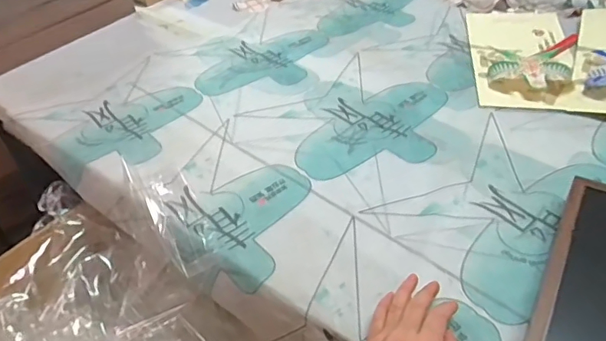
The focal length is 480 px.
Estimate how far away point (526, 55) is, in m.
0.836
